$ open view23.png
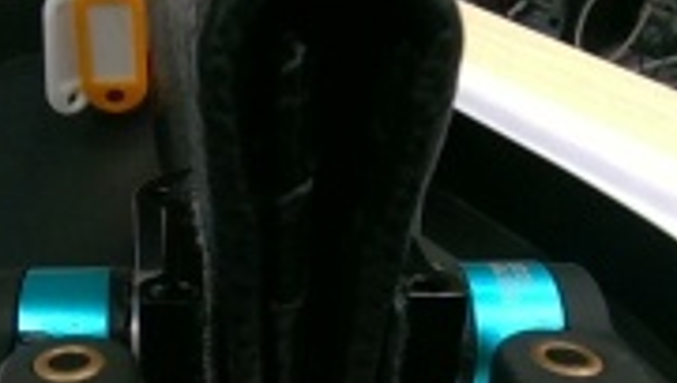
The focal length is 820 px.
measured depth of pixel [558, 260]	24.6 cm
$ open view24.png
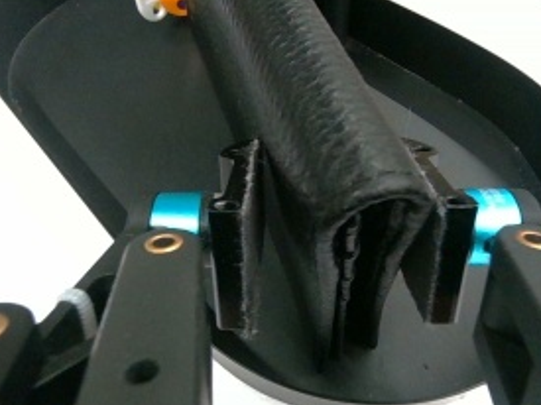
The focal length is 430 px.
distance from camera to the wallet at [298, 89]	10.0 cm
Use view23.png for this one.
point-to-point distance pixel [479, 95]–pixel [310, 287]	27.9 cm
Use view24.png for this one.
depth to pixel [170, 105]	20.3 cm
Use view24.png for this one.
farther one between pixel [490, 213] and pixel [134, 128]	Pixel [134, 128]
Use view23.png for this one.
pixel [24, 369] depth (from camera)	7.2 cm
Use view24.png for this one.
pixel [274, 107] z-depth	10.5 cm
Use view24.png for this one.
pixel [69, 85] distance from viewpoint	21.7 cm
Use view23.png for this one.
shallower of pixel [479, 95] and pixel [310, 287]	Pixel [310, 287]
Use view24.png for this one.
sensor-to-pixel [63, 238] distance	16.6 cm
